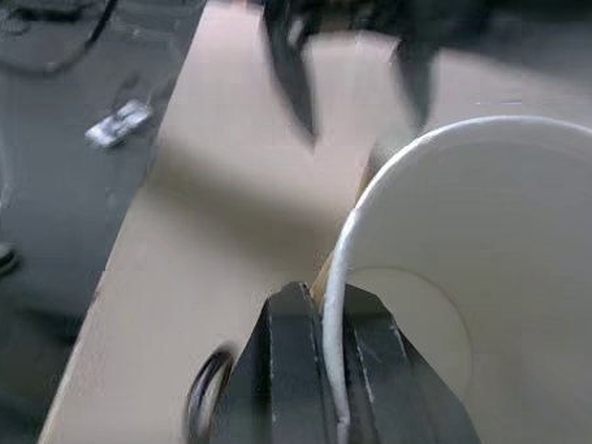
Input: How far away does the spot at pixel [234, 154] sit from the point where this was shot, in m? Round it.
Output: It's about 0.47 m away.
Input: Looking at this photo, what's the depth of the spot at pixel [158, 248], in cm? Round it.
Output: Its depth is about 37 cm.
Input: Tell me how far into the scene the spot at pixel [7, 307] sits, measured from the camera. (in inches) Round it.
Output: Estimated at 18 in.
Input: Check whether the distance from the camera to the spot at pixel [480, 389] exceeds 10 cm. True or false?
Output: true
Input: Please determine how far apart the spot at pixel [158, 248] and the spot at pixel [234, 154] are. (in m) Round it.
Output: approx 0.13 m
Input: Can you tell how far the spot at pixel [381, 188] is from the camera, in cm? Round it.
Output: Its depth is about 8 cm.
